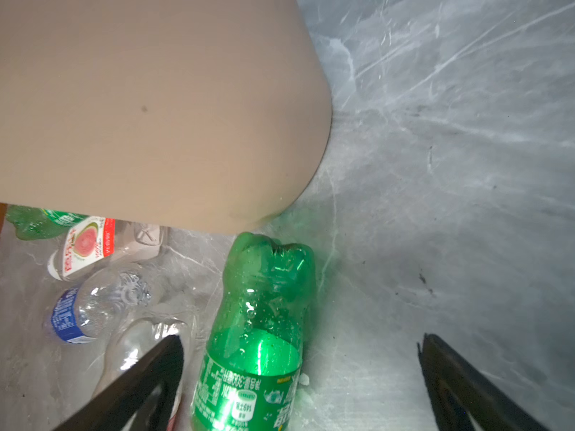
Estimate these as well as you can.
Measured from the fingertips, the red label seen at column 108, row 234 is 23.2cm away.
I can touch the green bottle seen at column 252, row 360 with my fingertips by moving 2.4cm to the left, 3.9cm down and 2.0cm forward.
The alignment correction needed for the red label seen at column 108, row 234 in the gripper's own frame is 18.2cm to the left and 3.8cm down.
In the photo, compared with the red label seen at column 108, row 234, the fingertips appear lower.
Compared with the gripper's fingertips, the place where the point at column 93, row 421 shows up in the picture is lower.
